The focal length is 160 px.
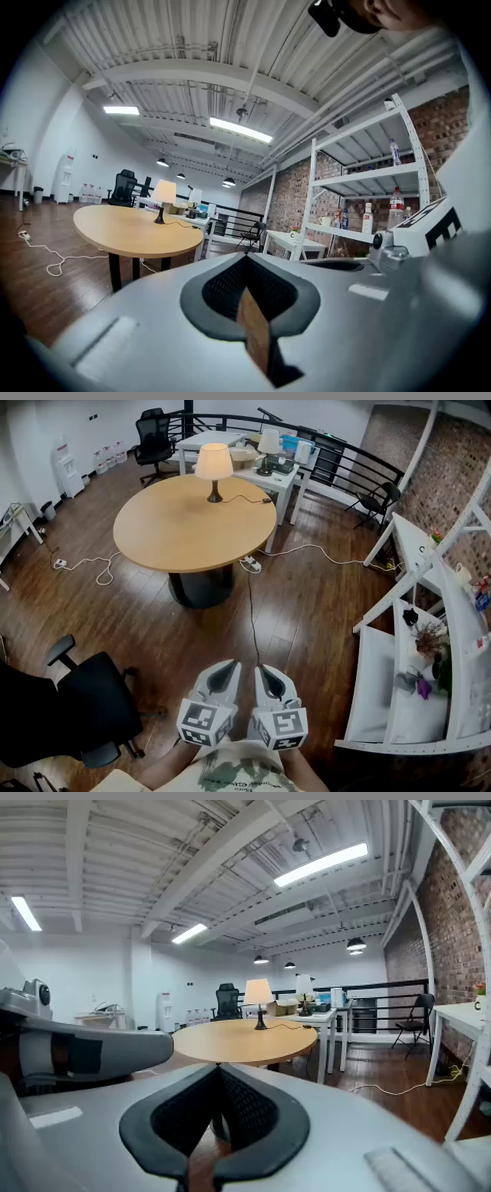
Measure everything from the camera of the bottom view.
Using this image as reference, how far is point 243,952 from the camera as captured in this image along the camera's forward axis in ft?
20.978

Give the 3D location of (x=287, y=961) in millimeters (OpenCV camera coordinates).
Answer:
(1655, -1317, 5935)

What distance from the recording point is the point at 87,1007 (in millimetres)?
2405

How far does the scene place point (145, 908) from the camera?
8.595ft

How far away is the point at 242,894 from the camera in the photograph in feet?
9.198

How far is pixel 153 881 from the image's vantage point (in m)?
1.897

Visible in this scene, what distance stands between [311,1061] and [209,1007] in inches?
153.04

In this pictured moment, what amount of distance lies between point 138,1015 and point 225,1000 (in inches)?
88.56

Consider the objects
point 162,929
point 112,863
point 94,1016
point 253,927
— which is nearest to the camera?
point 112,863

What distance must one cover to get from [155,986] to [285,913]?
3.756m

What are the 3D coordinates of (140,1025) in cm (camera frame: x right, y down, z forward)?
(-263.8, 79.4, 335.9)

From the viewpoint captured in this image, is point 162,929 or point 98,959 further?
point 162,929

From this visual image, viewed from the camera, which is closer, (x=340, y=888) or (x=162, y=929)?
(x=340, y=888)

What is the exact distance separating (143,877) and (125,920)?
174.5 centimetres

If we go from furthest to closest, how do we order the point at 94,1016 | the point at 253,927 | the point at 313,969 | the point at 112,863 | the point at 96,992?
1. the point at 313,969
2. the point at 253,927
3. the point at 96,992
4. the point at 94,1016
5. the point at 112,863

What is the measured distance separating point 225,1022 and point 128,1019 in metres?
3.244

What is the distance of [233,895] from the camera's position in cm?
279.5

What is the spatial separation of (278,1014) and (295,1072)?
91.8cm

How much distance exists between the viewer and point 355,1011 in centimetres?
314.2

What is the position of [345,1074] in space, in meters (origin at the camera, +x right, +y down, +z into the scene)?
(1.212, 0.923, 1.655)

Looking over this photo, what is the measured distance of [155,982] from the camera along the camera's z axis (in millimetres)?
3775

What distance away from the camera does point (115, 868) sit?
1.343m

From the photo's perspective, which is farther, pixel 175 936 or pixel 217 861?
pixel 175 936
